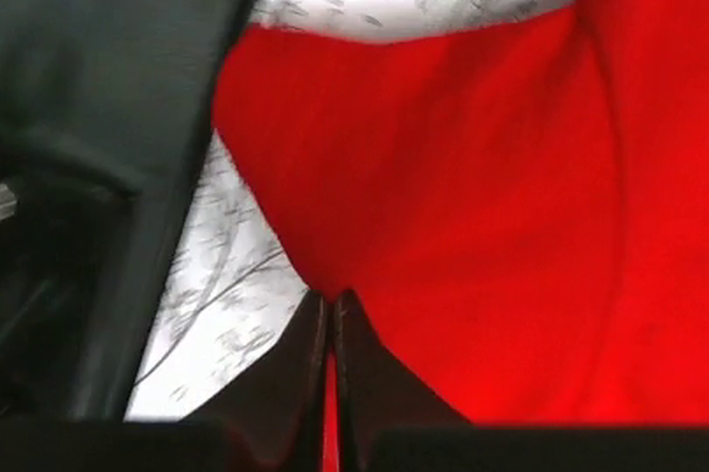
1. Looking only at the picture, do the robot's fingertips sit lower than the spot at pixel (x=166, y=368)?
No.
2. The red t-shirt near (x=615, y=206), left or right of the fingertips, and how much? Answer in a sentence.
That's 0.074 m right.
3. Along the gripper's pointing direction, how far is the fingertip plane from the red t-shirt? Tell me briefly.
0.036 m forward.
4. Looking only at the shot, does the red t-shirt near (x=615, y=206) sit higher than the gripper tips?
Yes.
